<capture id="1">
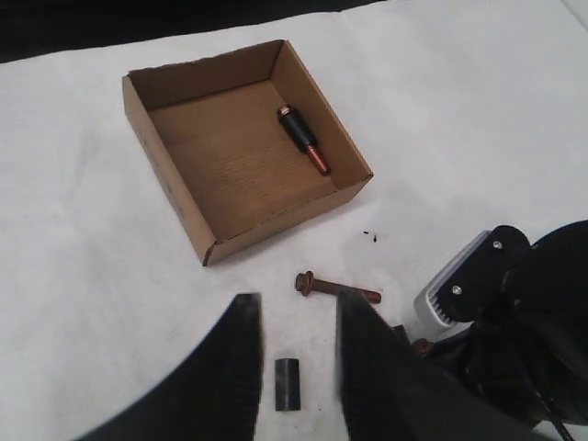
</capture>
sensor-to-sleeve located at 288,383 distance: 12.5 inches
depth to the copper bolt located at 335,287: 14.5 inches
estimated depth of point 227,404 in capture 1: 2.8 inches
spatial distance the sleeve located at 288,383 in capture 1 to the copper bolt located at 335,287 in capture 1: 3.3 inches
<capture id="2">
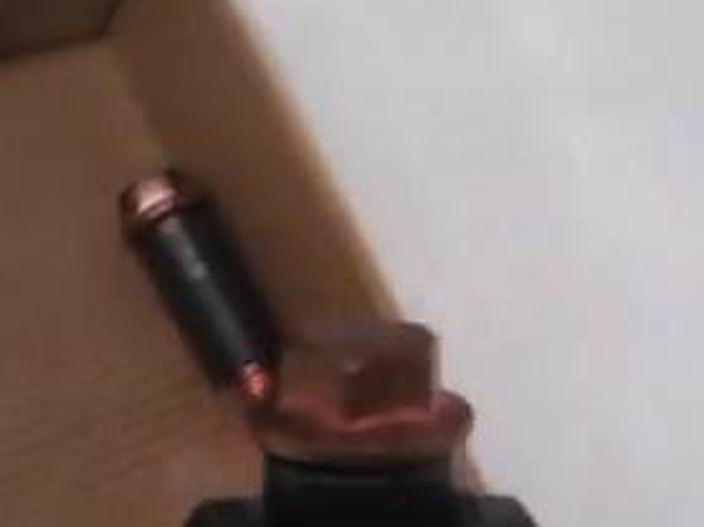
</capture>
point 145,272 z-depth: 9.9 inches
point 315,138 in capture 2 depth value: 11.0 inches
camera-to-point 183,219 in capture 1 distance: 13.2 inches
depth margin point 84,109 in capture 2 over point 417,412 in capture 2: 6.0 inches
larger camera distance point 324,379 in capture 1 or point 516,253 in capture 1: Point 324,379 in capture 1
